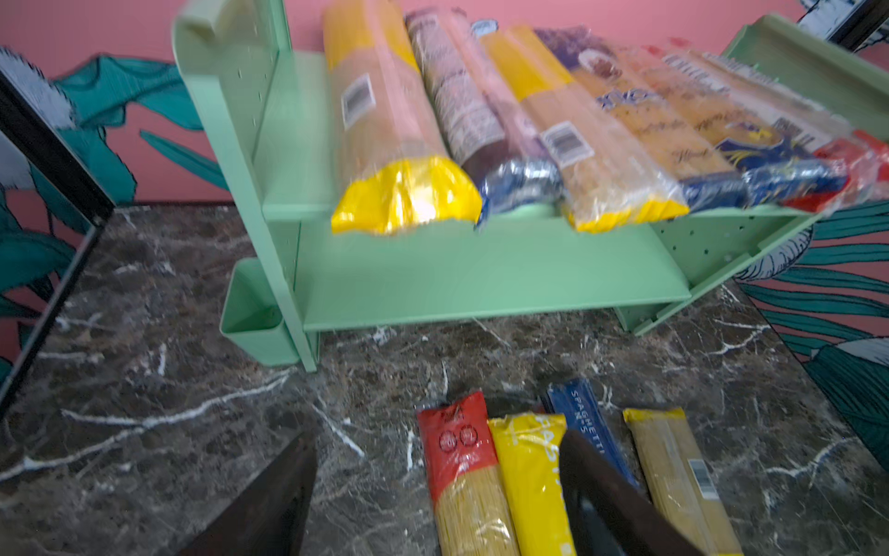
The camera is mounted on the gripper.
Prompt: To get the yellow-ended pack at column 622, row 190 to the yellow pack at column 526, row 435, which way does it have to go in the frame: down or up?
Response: Down.

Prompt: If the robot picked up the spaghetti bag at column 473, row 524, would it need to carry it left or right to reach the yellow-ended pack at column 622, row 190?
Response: Right.

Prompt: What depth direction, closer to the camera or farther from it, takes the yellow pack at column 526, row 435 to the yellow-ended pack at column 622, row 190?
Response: Closer.

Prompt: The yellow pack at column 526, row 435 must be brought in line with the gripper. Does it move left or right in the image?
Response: Left.

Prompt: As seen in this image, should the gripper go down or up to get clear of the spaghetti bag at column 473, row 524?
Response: Up.

